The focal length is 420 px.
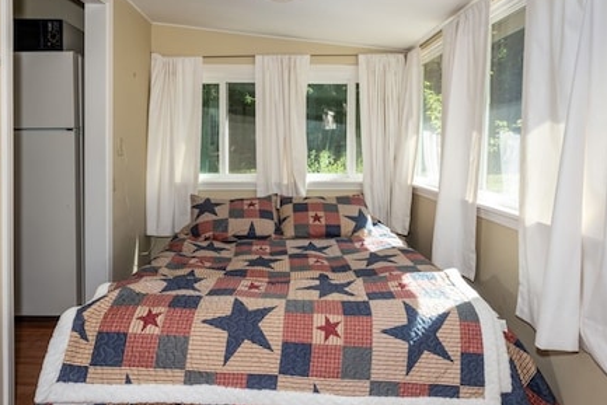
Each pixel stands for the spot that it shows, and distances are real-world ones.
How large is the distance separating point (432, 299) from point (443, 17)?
192 centimetres

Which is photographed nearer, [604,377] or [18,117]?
[604,377]

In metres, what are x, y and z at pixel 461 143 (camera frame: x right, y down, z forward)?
(0.94, -0.36, 2.46)

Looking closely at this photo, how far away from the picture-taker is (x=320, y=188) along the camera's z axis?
365 cm

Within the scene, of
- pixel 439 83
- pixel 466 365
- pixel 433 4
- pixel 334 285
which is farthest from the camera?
pixel 439 83

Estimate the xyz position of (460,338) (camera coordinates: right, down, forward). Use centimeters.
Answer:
(54, 46, 149)

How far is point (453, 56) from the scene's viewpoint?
2465 millimetres

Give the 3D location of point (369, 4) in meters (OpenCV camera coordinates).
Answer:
(0.42, -1.25, 2.52)

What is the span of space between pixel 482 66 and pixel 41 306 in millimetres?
3312

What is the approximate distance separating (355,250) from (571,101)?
1.46 m

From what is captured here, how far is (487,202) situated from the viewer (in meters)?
2.37

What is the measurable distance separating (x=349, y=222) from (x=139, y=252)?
5.59ft

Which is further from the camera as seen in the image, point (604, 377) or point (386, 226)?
point (386, 226)

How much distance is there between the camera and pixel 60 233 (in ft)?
9.54

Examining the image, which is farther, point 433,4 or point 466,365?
point 433,4

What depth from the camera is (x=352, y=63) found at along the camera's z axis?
357 centimetres

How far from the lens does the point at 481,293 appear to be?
8.00 feet

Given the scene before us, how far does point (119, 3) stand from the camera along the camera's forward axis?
2746mm

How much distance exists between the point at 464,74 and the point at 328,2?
96 cm

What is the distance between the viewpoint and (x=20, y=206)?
2926 mm

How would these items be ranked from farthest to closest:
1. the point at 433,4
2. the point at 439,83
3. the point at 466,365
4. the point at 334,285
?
the point at 439,83 → the point at 433,4 → the point at 334,285 → the point at 466,365

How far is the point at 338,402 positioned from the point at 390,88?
105 inches

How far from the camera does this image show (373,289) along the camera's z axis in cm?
171
